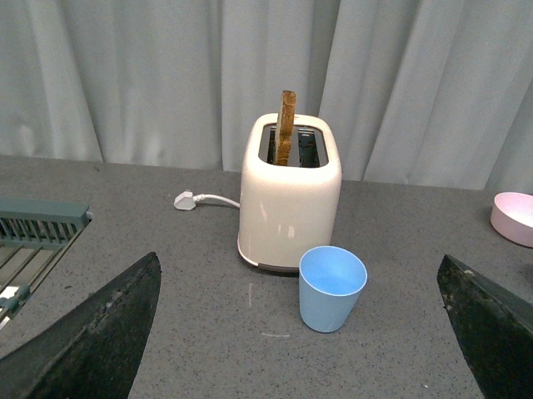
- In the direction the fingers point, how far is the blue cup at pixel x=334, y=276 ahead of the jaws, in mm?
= 245
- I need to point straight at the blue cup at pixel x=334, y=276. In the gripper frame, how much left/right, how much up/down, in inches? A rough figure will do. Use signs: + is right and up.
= 3, -9
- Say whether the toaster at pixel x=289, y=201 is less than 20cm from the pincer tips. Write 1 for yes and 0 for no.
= 0
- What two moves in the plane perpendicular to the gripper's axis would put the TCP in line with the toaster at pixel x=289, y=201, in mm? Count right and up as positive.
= 18, -133
